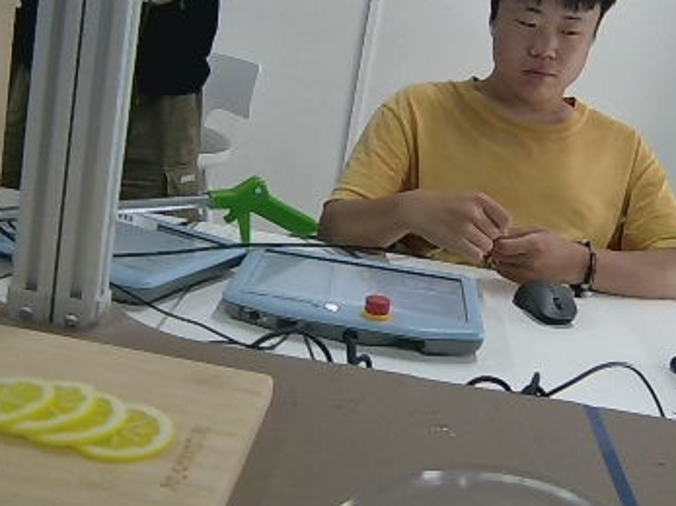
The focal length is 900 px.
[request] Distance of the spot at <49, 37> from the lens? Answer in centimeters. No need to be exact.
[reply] 61 centimeters.
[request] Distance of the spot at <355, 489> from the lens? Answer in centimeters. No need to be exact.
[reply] 53 centimeters.
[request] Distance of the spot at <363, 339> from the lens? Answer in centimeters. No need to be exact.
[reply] 100 centimeters.
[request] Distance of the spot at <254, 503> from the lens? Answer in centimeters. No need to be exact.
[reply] 50 centimeters.
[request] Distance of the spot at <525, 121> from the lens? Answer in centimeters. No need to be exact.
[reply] 147 centimeters.
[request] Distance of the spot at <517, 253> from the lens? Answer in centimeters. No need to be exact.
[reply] 127 centimeters.
